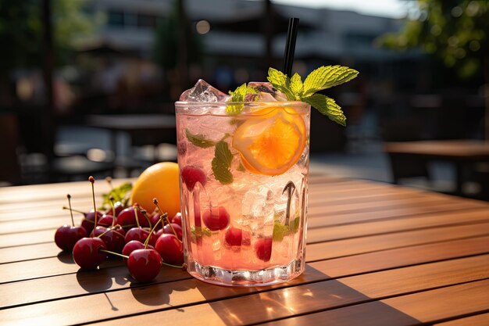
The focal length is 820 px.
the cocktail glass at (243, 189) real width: 8.0 centimeters.
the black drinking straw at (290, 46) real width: 0.6 centimeters.
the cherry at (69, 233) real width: 2.1 centimeters.
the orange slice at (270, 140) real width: 4.5 centimeters.
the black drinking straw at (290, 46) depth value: 55.2 centimeters.
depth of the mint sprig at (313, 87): 51.7 centimeters.
